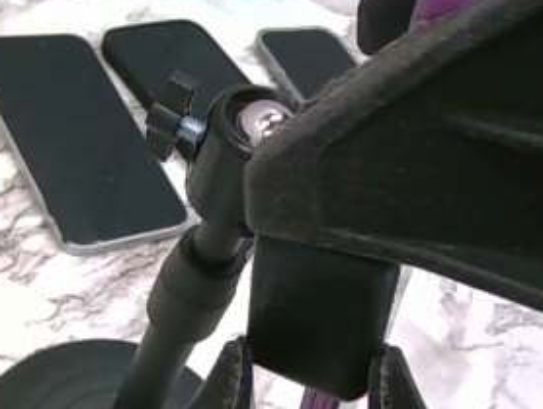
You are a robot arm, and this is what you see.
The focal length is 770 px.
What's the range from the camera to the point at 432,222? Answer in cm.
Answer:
Its depth is about 11.0 cm.
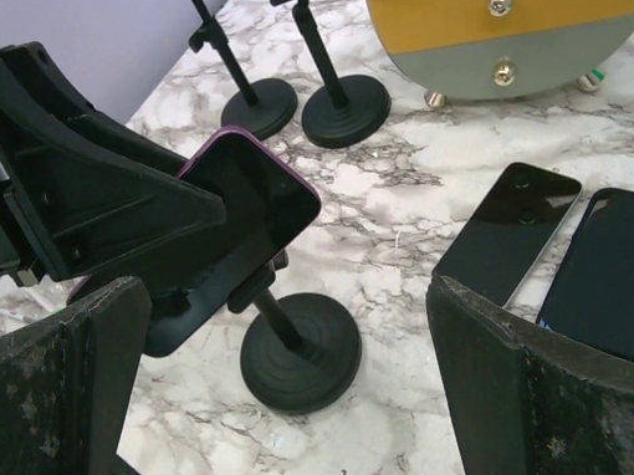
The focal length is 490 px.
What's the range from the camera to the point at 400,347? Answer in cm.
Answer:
Its depth is about 42.2 cm.
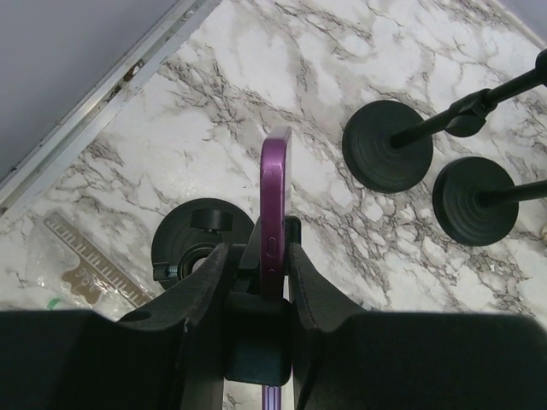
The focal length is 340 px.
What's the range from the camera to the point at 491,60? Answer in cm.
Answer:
Its depth is about 45.0 cm.
